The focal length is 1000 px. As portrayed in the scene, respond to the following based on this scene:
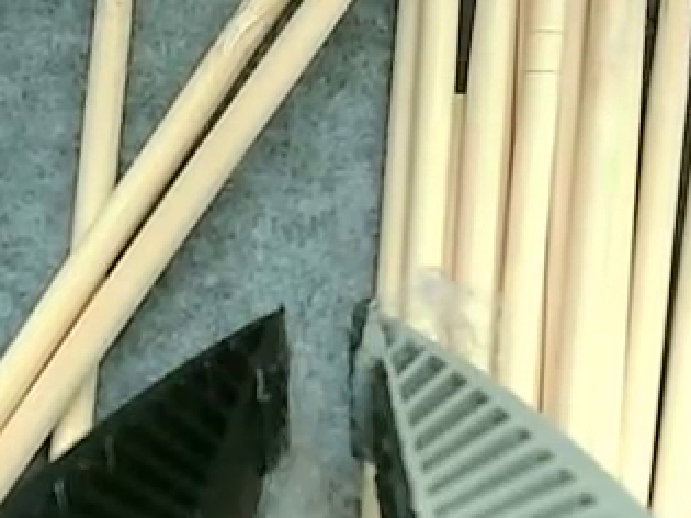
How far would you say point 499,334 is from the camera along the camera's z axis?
0.138m

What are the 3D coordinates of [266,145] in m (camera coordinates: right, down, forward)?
(-0.011, -0.016, 0.142)

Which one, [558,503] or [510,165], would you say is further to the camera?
[510,165]

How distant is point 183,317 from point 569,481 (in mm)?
64

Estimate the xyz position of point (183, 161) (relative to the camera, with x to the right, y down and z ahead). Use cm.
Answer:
(-2.3, -1.4, 14.0)

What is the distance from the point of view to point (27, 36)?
142mm

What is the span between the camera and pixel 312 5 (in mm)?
136

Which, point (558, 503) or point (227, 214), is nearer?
point (558, 503)

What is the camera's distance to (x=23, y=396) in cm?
13.8

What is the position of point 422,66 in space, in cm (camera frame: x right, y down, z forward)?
(1.1, -2.7, 13.6)

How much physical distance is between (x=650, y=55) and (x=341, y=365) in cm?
6.3

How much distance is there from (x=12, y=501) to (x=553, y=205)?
7.9 cm

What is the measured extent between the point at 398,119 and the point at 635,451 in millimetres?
56

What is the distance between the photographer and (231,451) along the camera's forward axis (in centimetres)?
10.8

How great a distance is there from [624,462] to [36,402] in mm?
81

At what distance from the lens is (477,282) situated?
0.137 metres

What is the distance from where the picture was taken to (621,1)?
13.7cm

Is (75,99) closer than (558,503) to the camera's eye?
No

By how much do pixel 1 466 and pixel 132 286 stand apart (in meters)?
0.029

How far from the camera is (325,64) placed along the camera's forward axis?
0.142 metres

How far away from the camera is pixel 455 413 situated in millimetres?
109
